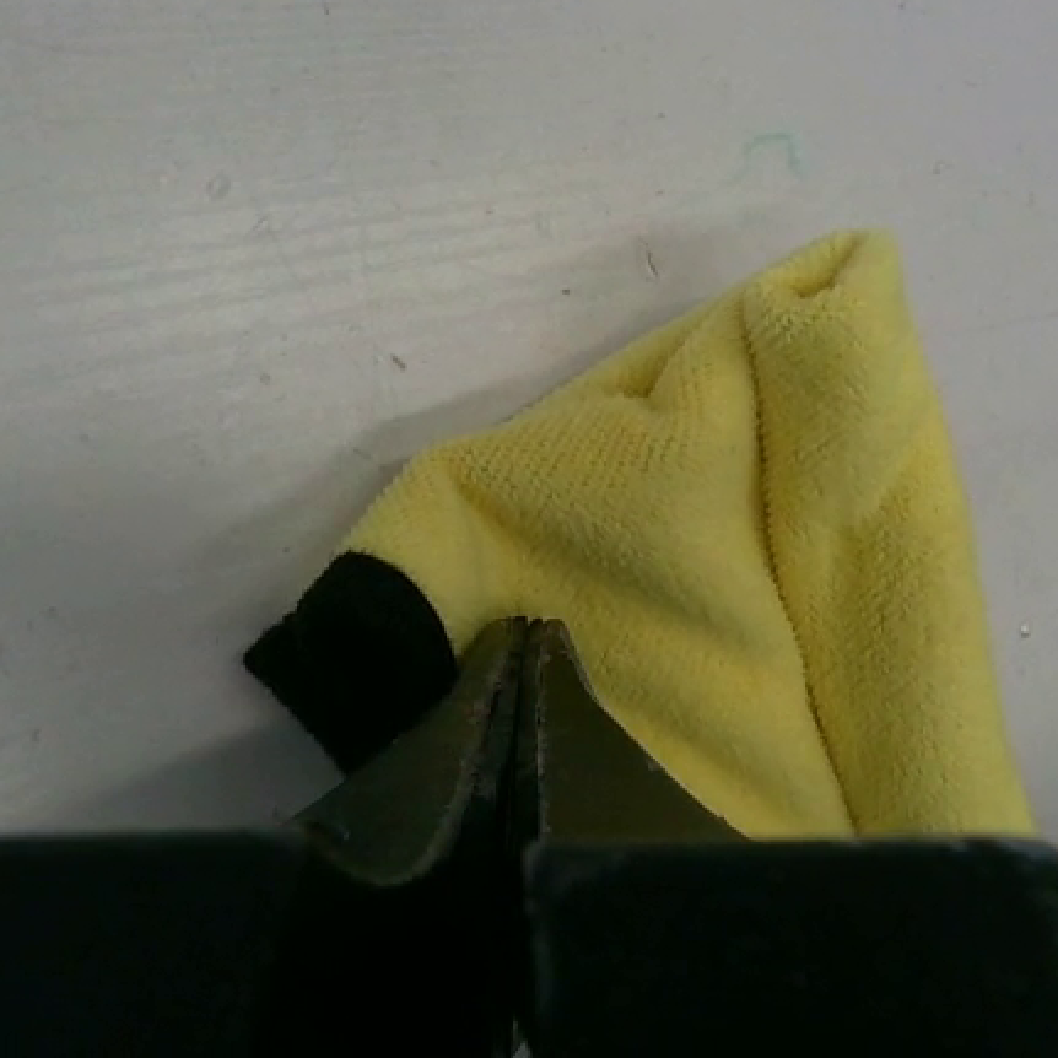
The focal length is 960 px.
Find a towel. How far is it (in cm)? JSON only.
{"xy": [735, 506], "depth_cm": 14.7}
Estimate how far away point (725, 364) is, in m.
0.143
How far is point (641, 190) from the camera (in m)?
0.169
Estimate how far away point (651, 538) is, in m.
0.142
